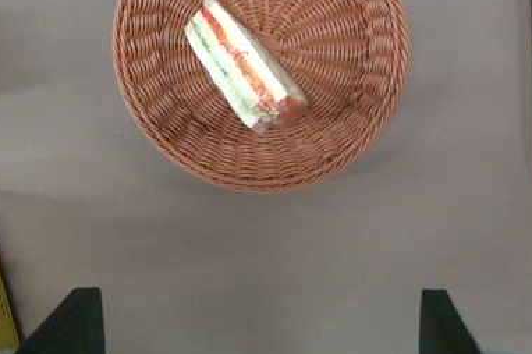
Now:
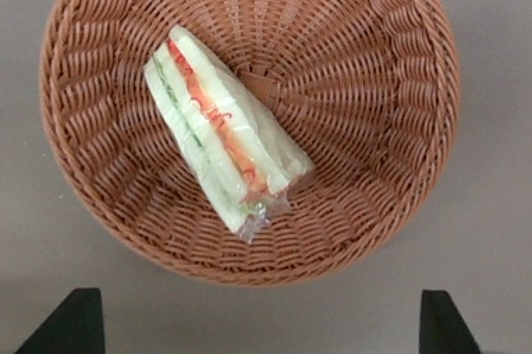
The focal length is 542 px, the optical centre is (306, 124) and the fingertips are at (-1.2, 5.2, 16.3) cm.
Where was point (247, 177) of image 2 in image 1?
[259, 91]
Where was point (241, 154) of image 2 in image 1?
[255, 76]
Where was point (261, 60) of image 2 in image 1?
[268, 22]
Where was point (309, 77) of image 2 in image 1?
[303, 35]
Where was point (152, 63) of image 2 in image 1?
[190, 24]
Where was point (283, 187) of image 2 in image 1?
[284, 97]
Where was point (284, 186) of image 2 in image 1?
[284, 97]
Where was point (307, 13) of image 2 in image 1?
out of view
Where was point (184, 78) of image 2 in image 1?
[214, 31]
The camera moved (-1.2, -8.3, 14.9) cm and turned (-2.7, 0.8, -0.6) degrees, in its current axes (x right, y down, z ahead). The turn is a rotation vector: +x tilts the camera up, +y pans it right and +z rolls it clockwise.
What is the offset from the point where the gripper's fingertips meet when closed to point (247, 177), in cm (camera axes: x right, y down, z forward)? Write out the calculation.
In image 1: (259, 91)
Lens distortion: small
Corrected for the turn = (259, 91) rotated by (2.7, -0.8, 0.6) degrees = (252, 65)
Disparity in y = 65 - 177 = -112 px
Pixels from centre = 65 - 124 = -59 px
Depth = (focal length · move down - pixels from centre · move ahead) / disparity = (542 · (-8.3) - (-59) · 14.9) / (-112) = (-4498.6 - (-879.1)) / (-112) = -3619.5 / (-112) = 32.3 cm
Right of the camera = (x - centre x) · depth / focal length = (247 - 306) · 32.3 / 542 = -3.5 cm
Down from the camera = (y - centre y) · depth / focal length = (177 - 124) · 32.3 / 542 = 3.2 cm
Offset = (right, down, depth) - fingertips = (-3.5, 3.2, 32.3) - (-1.2, 5.2, 16.3) = (-2.3, -2.0, 16.0) cm
Between the fingers? no
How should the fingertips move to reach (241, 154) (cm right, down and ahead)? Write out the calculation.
In image 1: (255, 76)
Lens distortion: small
Corrected for the turn = (255, 76) rotated by (2.7, -0.8, 0.6) degrees = (248, 49)
Disparity in y = 49 - 154 = -105 px
Pixels from centre = 49 - 124 = -75 px
Depth = (focal length · move down - pixels from centre · move ahead) / disparity = (542 · (-8.3) - (-75) · 14.9) / (-105) = (-4498.6 - (-1117.5)) / (-105) = -3381.1 / (-105) = 32.2 cm
Right of the camera = (x - centre x) · depth / focal length = (241 - 306) · 32.2 / 542 = -3.9 cm
Down from the camera = (y - centre y) · depth / focal length = (154 - 124) · 32.2 / 542 = 1.8 cm
Offset = (right, down, depth) - fingertips = (-3.9, 1.8, 32.2) - (-1.2, 5.2, 16.3) = (-2.7, -3.4, 15.9) cm
Between the fingers? no
